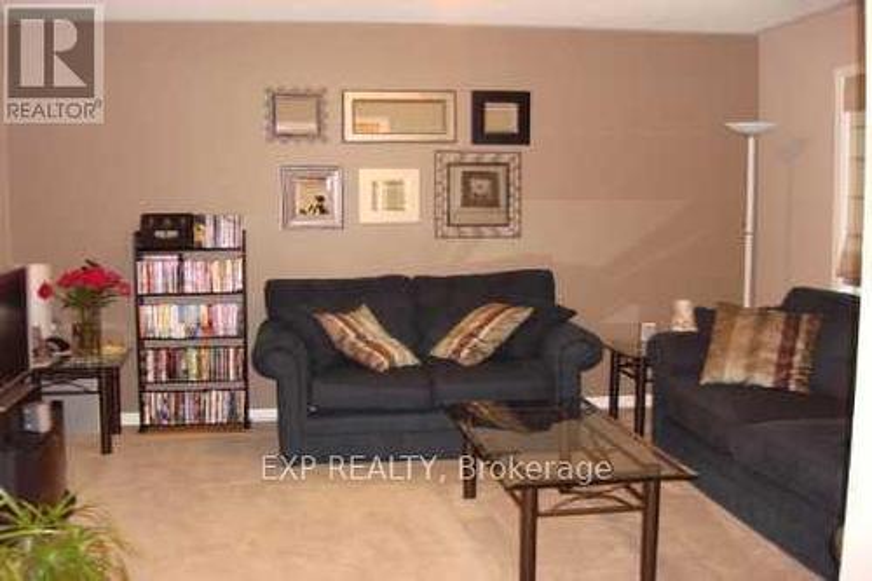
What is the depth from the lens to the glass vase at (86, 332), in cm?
543.8
